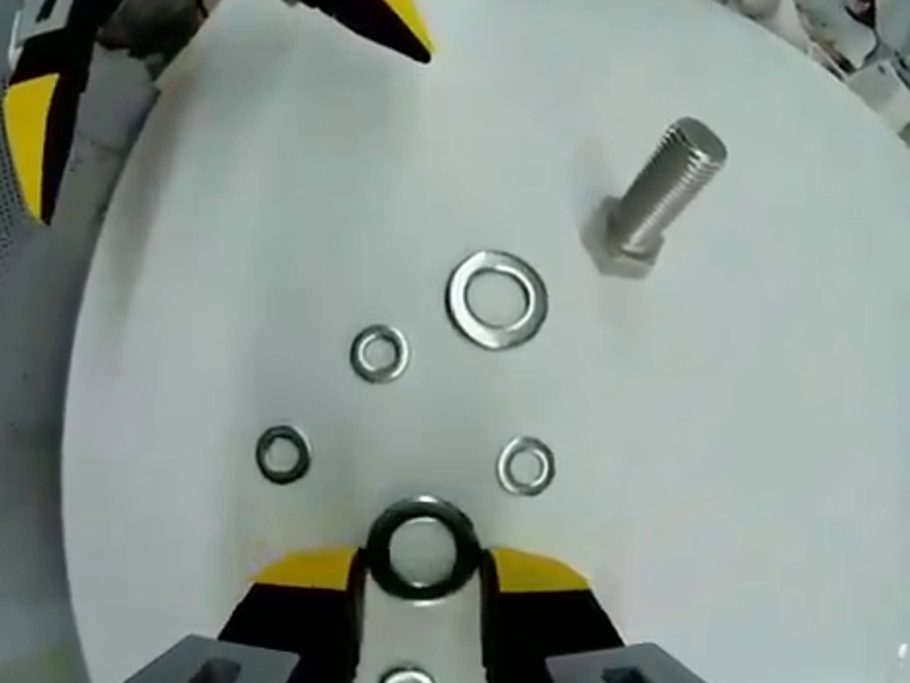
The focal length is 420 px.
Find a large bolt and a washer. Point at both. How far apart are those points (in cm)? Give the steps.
Large bolt: pixel (623, 233), depth ~ 12.8 cm
Washer: pixel (497, 339), depth ~ 13.9 cm
Gap across the image ~ 6.0 cm
Depth gap = 13.9 - 12.8 = 1.1 cm
Straight-line distance = sqrt(gap across the image**2 + depth gap**2) = sqrt(6.0**2 + 1.1**2) = 6.1 cm
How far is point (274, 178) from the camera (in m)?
0.159
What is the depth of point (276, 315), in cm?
14.4
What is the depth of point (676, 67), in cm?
18.1
